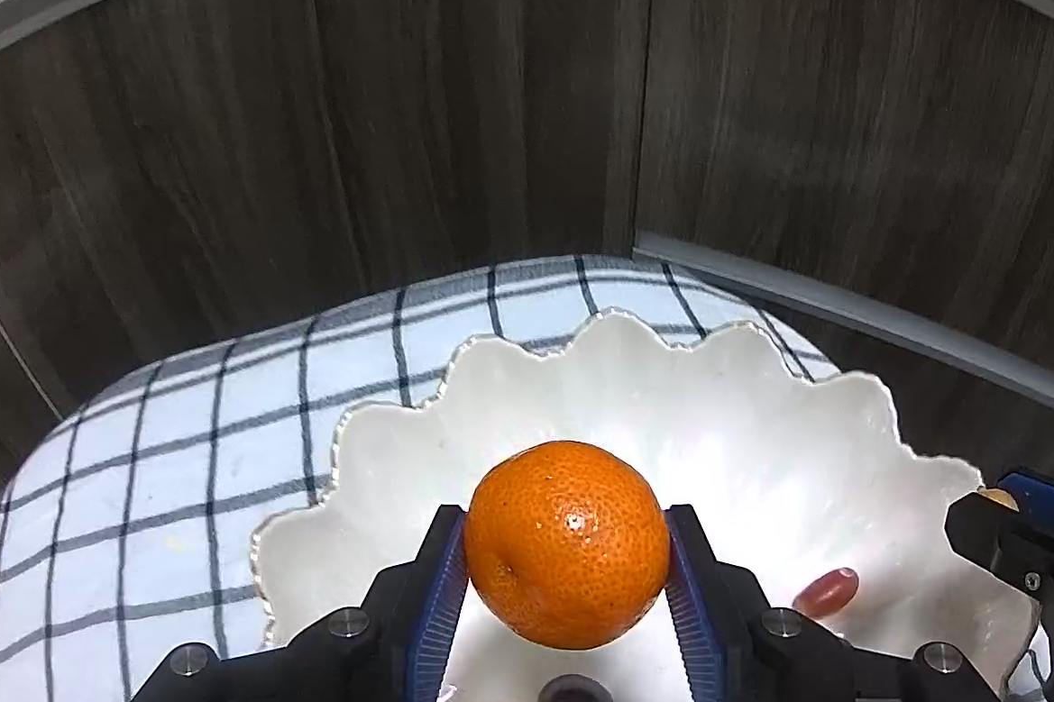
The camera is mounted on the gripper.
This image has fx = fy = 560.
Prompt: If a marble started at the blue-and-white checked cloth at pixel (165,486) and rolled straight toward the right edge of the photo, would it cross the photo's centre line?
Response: Yes

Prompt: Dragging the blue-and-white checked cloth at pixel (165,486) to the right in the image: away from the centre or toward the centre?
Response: Toward the centre

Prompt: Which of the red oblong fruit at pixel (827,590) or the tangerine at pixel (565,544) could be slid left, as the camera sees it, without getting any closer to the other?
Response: The tangerine

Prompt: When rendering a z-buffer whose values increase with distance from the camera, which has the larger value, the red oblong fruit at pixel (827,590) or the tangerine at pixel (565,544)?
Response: The red oblong fruit

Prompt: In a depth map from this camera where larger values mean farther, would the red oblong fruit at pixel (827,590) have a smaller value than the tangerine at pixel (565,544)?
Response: No

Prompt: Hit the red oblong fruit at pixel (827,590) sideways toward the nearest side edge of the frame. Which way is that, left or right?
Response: Right

